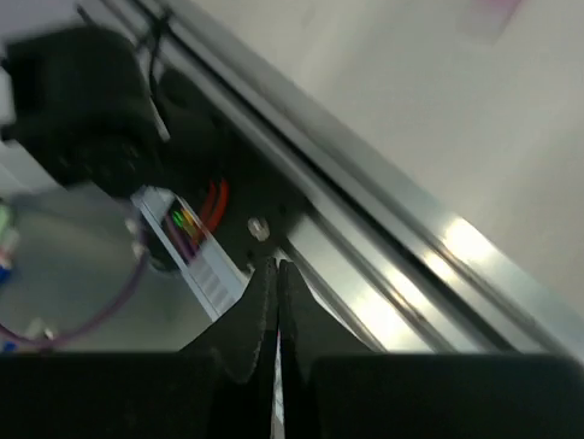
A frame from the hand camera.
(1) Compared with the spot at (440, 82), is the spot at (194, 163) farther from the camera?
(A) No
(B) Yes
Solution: B
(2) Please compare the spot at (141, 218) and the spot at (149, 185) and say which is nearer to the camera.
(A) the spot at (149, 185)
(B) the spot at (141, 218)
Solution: A
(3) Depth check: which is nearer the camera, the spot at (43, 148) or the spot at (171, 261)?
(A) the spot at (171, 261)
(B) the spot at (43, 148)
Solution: B
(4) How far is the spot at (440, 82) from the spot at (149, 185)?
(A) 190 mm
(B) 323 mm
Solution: A
